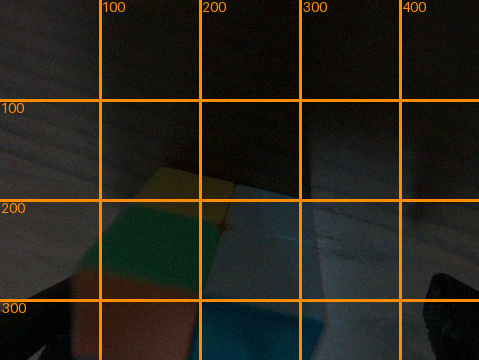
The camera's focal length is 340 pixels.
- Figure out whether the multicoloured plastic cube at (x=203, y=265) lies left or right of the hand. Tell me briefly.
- Relative to the end effector, the multicoloured plastic cube at (x=203, y=265) falls on the left.
